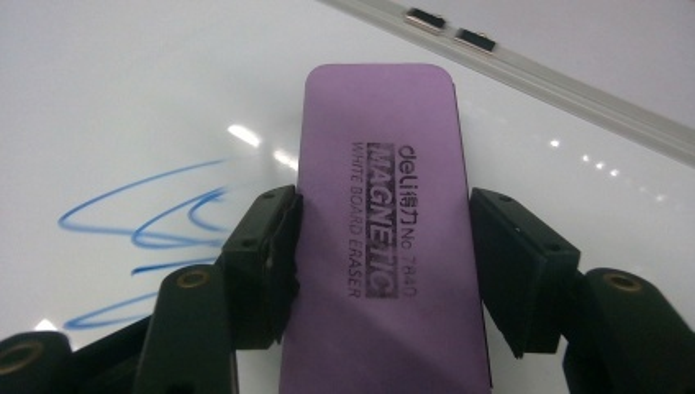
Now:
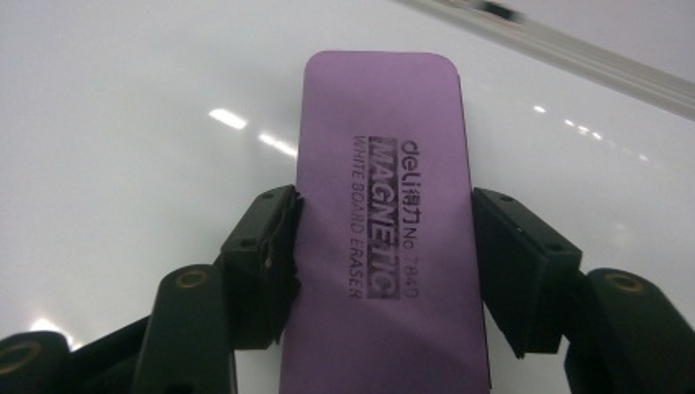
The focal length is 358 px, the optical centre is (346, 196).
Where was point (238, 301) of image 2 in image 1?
on the gripper
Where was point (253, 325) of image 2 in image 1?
on the gripper
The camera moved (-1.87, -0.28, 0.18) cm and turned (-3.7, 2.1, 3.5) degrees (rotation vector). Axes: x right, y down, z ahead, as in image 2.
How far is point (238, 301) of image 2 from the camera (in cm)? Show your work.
In image 1: it moves with the camera, so can't triangulate
Estimated depth ≈ 7.0 cm
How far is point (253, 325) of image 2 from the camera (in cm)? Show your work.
In image 1: it moves with the camera, so can't triangulate
Estimated depth ≈ 7.1 cm
